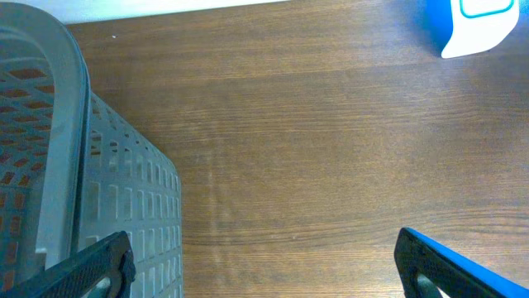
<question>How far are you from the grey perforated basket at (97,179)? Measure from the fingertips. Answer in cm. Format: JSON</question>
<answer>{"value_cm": 14.9}</answer>
